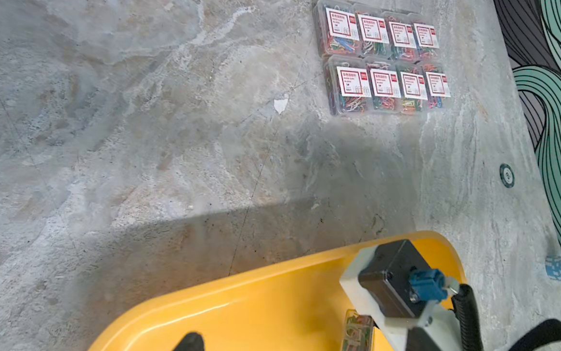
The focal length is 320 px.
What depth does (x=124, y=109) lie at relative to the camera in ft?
0.945

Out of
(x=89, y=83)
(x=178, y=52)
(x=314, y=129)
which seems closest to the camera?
(x=89, y=83)

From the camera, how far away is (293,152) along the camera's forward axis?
352 millimetres

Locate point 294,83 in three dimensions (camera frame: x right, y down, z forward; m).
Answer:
(0.018, -0.100, 0.368)

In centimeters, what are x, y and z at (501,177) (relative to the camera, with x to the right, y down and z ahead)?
(37.5, 0.2, 52.2)

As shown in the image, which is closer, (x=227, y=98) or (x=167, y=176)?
(x=167, y=176)

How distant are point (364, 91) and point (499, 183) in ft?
1.037

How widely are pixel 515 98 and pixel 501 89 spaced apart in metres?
0.048

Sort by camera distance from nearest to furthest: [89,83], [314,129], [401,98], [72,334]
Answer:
[72,334]
[89,83]
[314,129]
[401,98]

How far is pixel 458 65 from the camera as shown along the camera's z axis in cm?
52.3

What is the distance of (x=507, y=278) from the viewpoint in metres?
0.480

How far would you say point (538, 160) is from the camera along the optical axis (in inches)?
25.09

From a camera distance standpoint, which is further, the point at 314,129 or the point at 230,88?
the point at 314,129

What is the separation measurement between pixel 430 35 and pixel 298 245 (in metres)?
0.357

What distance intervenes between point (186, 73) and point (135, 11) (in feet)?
0.223

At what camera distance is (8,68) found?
0.257 m

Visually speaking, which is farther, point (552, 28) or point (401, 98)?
point (552, 28)

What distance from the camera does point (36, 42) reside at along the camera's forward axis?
0.879ft

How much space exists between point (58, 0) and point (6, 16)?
0.038 m

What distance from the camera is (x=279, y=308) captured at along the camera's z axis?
1.019 feet

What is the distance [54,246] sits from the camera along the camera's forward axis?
0.830 ft

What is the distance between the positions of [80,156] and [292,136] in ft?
0.634

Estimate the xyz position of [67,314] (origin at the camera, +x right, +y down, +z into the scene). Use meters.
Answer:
(-0.151, 0.092, 0.249)
